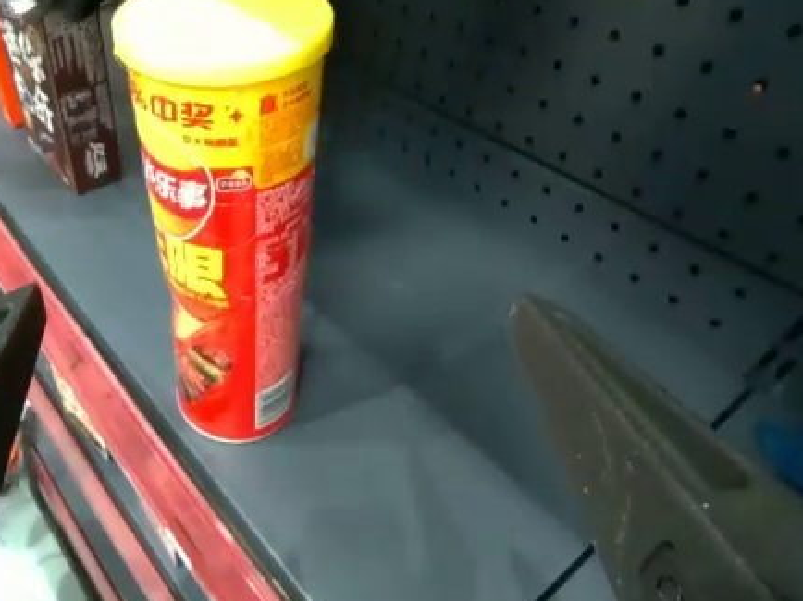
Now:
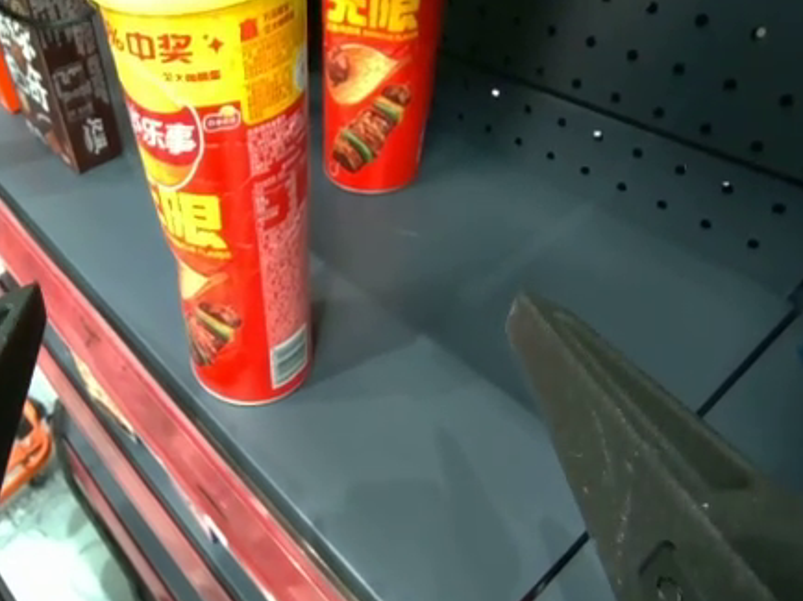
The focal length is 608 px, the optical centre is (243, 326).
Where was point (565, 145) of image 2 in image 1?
[548, 211]
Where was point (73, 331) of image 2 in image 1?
[58, 351]
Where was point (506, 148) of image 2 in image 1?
[492, 209]
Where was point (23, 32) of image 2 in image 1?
[35, 55]
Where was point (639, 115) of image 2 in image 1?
[618, 192]
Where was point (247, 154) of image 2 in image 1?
[254, 214]
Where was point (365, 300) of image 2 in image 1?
[349, 347]
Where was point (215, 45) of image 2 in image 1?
[235, 116]
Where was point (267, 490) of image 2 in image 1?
[239, 524]
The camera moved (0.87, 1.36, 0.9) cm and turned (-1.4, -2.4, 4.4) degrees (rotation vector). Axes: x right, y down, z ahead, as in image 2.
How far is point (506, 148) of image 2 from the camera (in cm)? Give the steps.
Same point in image 1: (492, 209)
Lens distortion: small
Without the rotation = (492, 209) rotated by (1.4, 2.4, -4.4) degrees = (513, 171)
Disparity in y = 171 − 148 = 23 px
Pixels from centre = 171 − 326 = -155 px
Depth = (focal length × move down − pixels from centre × move ahead) ÷ disparity = (608 × 1.36 − (-155) × 0.9) ÷ 23 = (826.88 − (-139.5)) ÷ 23 = 966.38 ÷ 23 = 42.0 cm
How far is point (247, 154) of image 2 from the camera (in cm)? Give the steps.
Same point in image 1: (254, 214)
Lens distortion: small
Without the rotation = (254, 214) rotated by (1.4, 2.4, -4.4) degrees = (270, 197)
Disparity in y = 197 − 154 = 43 px
Pixels from centre = 197 − 326 = -129 px
Depth = (focal length × move down − pixels from centre × move ahead) ÷ disparity = (608 × 1.36 − (-129) × 0.9) ÷ 43 = (826.88 − (-116.1)) ÷ 43 = 942.98 ÷ 43 = 21.9 cm
